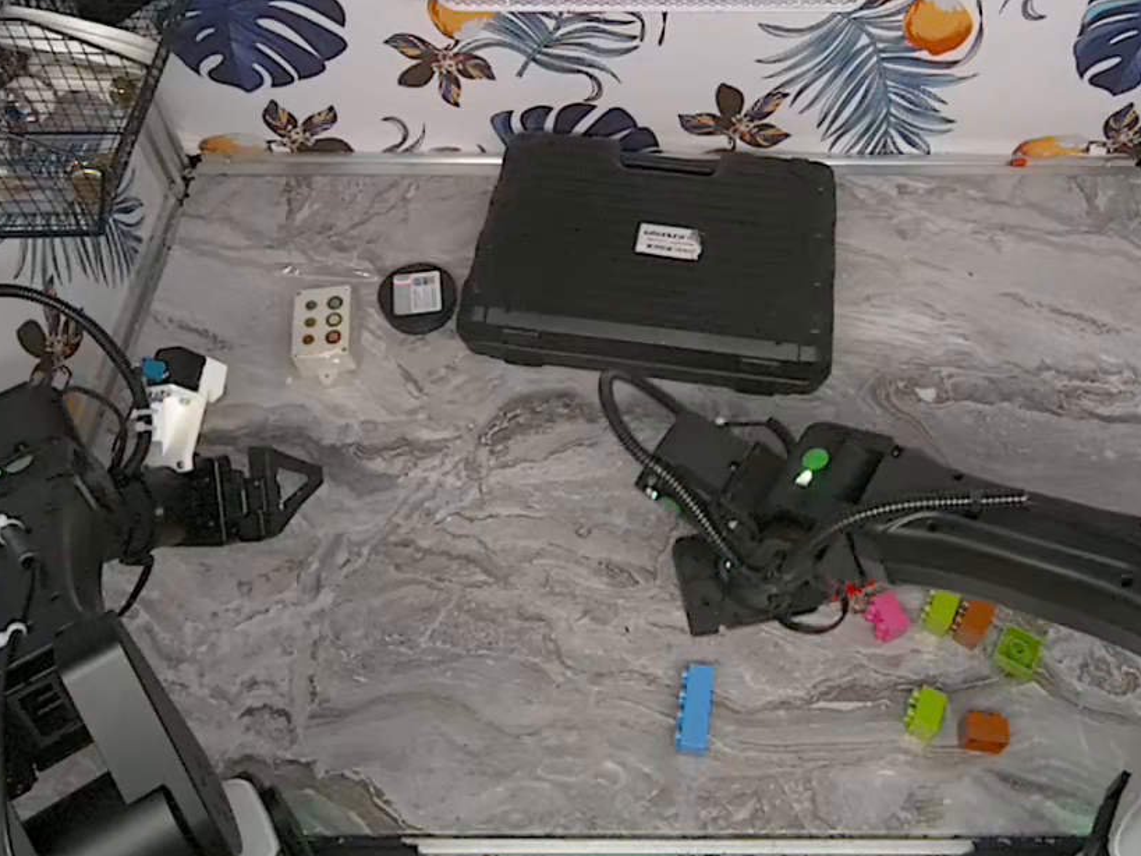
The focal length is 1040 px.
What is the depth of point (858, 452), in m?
0.594
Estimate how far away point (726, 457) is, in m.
0.646
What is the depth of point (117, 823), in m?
0.440
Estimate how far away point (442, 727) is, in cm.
84.5
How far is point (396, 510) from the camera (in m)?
0.961
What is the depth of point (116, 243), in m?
1.160
